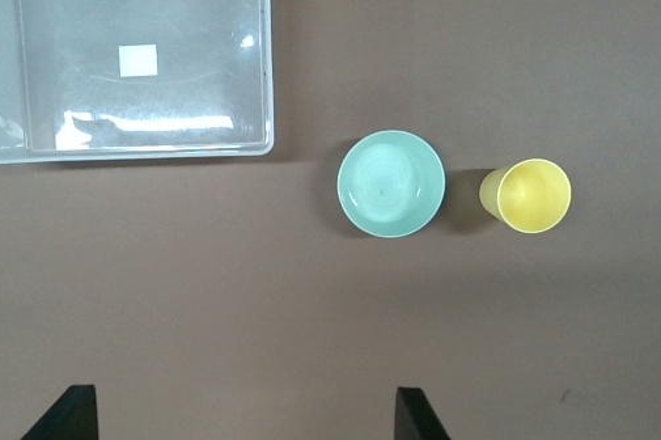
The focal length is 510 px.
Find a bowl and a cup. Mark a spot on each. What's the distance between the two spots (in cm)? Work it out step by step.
Bowl: pixel (390, 183), depth ≈ 60.9 cm
Cup: pixel (532, 195), depth ≈ 57.2 cm
Offset across the image ≈ 15.4 cm
Depth offset = 60.9 − 57.2 = 3.7 cm
Straight-line distance = √(offset across the image² + depth offset²) = √(15.4² + 3.7²) = 15.8 cm
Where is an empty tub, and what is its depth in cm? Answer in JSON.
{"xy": [195, 50], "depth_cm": 59.8}
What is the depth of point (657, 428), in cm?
63.4
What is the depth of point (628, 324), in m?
0.619
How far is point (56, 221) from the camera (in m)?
0.630
